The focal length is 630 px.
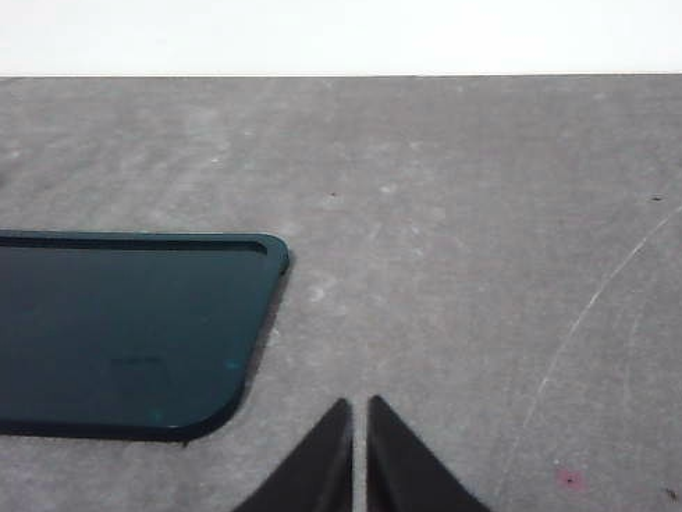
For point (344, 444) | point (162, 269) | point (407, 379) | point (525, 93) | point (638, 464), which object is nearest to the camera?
point (344, 444)

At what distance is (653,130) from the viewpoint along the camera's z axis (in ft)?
1.75

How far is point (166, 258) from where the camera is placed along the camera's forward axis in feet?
1.29

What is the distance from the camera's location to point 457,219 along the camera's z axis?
0.42m

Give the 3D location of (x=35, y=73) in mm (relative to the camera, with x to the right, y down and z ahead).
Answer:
(-354, -212, 746)

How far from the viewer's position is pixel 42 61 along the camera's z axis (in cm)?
73.7

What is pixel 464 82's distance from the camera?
0.67 m

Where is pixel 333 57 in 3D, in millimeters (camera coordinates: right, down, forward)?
(-8, -216, 690)

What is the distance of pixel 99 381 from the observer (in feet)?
0.99

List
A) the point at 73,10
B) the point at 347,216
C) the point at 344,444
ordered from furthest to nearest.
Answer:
1. the point at 73,10
2. the point at 347,216
3. the point at 344,444

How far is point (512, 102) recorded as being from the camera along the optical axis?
1.997 ft

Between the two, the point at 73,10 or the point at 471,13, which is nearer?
the point at 471,13

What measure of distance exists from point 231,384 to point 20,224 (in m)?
0.25

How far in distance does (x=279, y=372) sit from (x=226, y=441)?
0.05 meters

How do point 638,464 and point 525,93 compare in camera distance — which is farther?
point 525,93

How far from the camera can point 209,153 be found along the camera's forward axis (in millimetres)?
537

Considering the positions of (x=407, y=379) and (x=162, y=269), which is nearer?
(x=407, y=379)

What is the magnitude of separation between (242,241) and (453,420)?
0.613 feet

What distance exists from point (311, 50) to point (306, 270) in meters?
0.39

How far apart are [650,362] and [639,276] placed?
0.247ft

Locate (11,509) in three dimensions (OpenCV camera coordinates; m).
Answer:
(-0.128, 0.099, 0.247)

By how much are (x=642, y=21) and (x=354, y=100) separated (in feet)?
0.98

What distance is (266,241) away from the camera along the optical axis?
39.6cm
